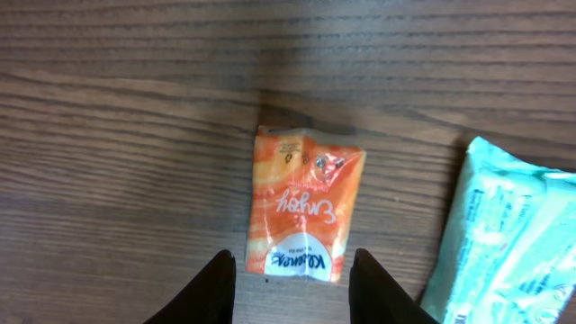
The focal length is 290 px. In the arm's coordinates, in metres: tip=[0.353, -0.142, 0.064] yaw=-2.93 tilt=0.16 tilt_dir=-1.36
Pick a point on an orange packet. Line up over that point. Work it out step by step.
Orange packet: pixel (309, 166)
Where the gripper would land: (287, 207)
Error right in the picture ~ 0.010 m
Error up in the picture ~ 0.020 m
Picture right, in the arm's axes = (cos(yaw), sin(yaw)) = (cos(-2.93), sin(-2.93)) = (-0.978, -0.210)
Picture up, in the arm's axes = (-sin(yaw), cos(yaw)) = (0.210, -0.978)
Move = error right * picture right + error up * picture up = 0.010 * (-0.978, -0.210) + 0.020 * (0.210, -0.978) = (-0.006, -0.022) m
Goal = tip + move = (0.353, -0.142) + (-0.006, -0.022) = (0.347, -0.164) m
Length of the move = sqrt((-0.006)**2 + (-0.022)**2) = 0.023 m
Lined up before moving (within 0.02 m)? 0.023 >= 0.02, so no
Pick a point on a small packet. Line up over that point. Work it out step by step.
Small packet: pixel (502, 280)
Where the gripper would land: (287, 207)
Error right in the picture ~ 0.115 m
Error up in the picture ~ -0.043 m
Picture right, in the arm's axes = (cos(yaw), sin(yaw)) = (cos(-2.93), sin(-2.93)) = (-0.978, -0.210)
Picture up, in the arm's axes = (-sin(yaw), cos(yaw)) = (0.210, -0.978)
Move = error right * picture right + error up * picture up = 0.115 * (-0.978, -0.210) + (-0.043) * (0.210, -0.978) = (-0.121, 0.018) m
Goal = tip + move = (0.353, -0.142) + (-0.121, 0.018) = (0.232, -0.124) m
Length of the move = sqrt((-0.121)**2 + 0.018**2) = 0.122 m
Lined up before moving (within 0.02 m)? 0.122 >= 0.02, so no
